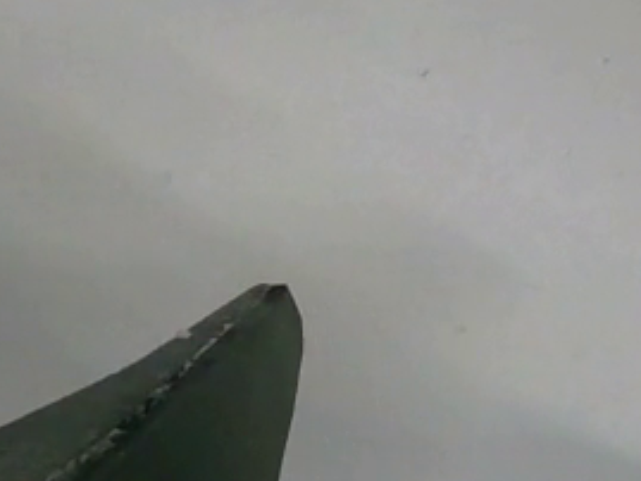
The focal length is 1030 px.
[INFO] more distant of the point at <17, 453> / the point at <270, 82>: the point at <270, 82>
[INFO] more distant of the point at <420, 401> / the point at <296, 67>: the point at <420, 401>
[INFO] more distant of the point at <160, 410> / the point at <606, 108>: the point at <606, 108>
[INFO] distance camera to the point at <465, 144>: 8.2 inches
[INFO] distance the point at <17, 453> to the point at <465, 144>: 5.2 inches
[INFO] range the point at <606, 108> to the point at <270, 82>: 2.6 inches
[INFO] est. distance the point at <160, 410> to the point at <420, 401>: 6.1 inches
